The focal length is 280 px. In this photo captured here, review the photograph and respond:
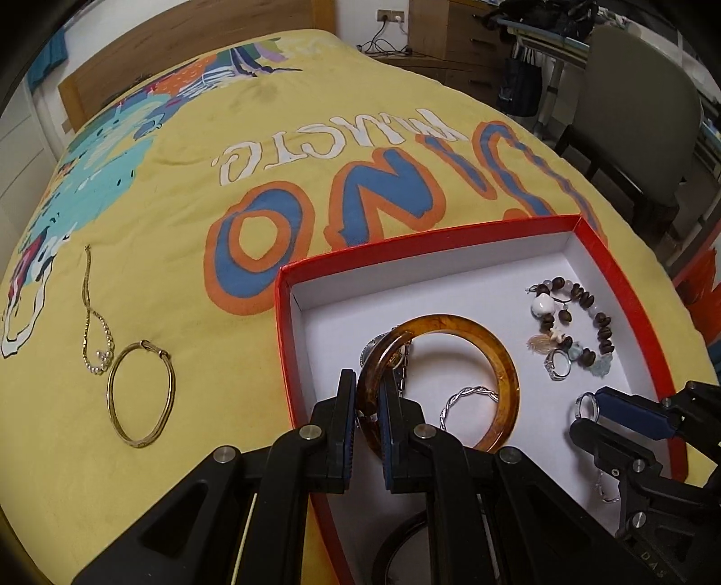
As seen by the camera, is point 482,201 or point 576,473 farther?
point 482,201

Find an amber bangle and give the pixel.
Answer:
[504,360]

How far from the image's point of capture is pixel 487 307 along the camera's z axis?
151 millimetres

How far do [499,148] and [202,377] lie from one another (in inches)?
13.65

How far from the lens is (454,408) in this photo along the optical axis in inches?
4.89

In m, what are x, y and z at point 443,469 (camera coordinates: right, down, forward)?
(0.020, 0.042, 0.061)

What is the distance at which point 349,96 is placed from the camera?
1.143ft

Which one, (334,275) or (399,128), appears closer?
(334,275)

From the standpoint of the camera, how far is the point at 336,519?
97 mm

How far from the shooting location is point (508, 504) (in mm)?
47

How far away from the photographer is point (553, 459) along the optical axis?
4.17 inches

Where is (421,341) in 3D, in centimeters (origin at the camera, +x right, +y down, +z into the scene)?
(2.9, 1.8, 14.2)

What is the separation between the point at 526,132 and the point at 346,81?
0.354 meters

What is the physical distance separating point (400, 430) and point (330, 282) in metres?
0.084

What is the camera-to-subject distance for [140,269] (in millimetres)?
167

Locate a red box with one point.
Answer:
(631,296)

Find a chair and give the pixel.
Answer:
(631, 112)

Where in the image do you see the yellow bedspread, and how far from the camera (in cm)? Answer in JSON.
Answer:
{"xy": [225, 134], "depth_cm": 29.0}

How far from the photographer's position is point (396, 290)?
15.6cm

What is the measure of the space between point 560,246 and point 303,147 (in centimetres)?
25.0

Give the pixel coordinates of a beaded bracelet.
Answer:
(586, 315)

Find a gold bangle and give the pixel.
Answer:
[139,391]

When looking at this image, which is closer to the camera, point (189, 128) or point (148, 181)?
point (148, 181)
